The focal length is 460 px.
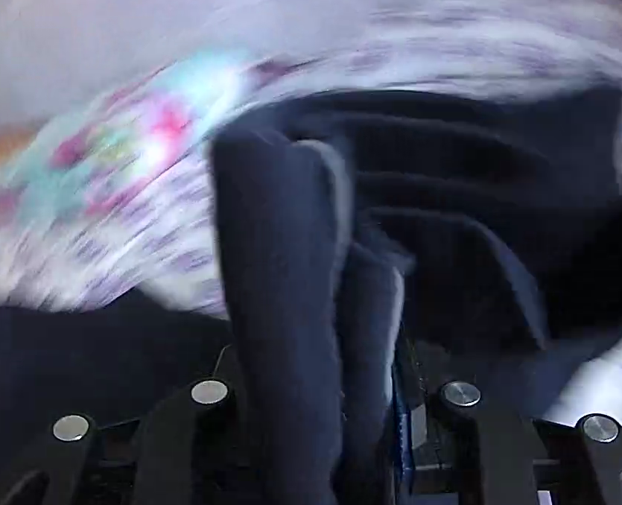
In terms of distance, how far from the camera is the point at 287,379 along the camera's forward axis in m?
0.08

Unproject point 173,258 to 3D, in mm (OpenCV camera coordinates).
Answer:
(-124, 8, 401)

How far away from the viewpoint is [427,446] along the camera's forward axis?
79 millimetres

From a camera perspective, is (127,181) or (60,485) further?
(127,181)

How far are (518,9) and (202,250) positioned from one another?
0.57m

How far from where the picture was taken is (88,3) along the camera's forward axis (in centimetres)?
83.1

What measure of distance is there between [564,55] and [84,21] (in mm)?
971

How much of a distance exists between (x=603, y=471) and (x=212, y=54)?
869 mm

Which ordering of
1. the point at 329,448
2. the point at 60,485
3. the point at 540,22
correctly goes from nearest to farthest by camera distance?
the point at 60,485 < the point at 329,448 < the point at 540,22

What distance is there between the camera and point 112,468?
0.227 ft

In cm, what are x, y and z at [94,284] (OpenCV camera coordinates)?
(-19.8, 3.5, 39.1)

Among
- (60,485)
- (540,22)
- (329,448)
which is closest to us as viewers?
(60,485)

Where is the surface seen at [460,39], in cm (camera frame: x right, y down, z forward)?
(21.6, -30.3, 58.7)

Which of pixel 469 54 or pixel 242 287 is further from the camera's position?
pixel 469 54

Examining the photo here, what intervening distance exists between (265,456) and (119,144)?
571 mm

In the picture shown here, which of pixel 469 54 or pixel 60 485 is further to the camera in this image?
pixel 469 54

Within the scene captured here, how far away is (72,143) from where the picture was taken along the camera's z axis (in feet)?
1.91

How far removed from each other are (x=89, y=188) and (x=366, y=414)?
58.3 cm

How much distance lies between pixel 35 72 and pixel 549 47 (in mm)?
1146

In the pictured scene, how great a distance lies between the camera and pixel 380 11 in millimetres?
714

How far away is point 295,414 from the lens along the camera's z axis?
3.06 inches

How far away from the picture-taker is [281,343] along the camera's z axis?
0.08 metres

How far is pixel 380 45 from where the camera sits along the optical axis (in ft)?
2.17
